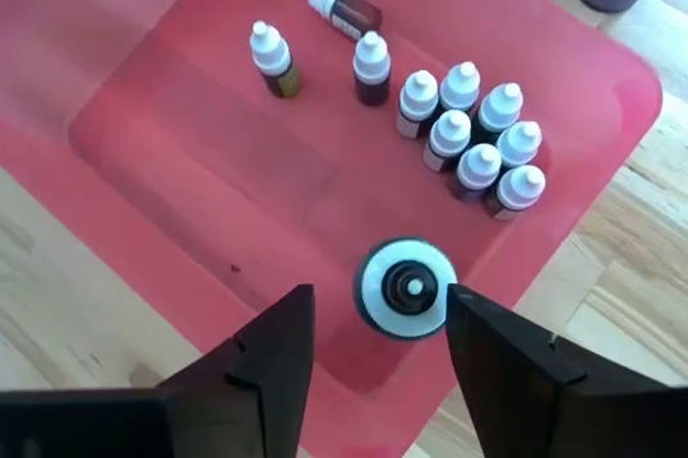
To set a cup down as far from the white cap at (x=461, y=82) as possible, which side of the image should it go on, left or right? Left.
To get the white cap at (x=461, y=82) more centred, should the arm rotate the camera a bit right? Yes.
